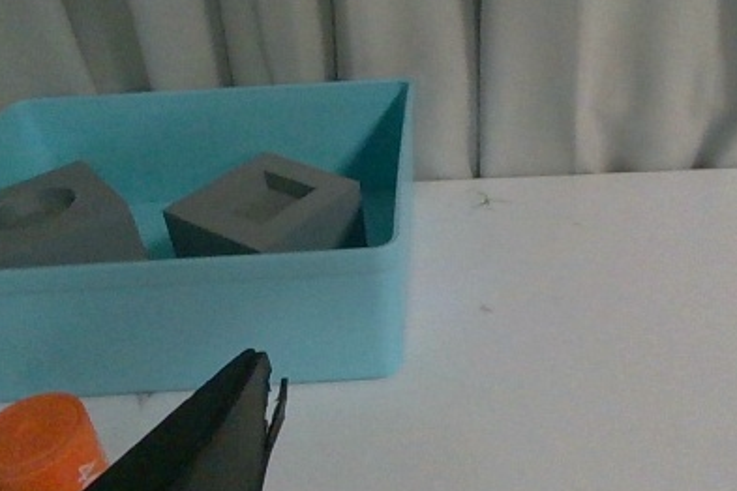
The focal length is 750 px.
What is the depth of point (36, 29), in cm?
56.7
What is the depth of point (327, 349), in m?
0.43
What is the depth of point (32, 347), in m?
0.42
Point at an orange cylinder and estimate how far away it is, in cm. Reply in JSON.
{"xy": [36, 452], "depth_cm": 31.0}
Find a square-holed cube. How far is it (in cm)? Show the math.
Location: (274, 203)
Edges: (167, 208), (360, 198)
Apparent size = sqrt((360 - 167)^2 + (208 - 198)^2) = 193 px
Real size ≈ 12.1 cm
Depth = focal length * real size / apparent size = 750 * 12.1 / 193 = 47.0 cm
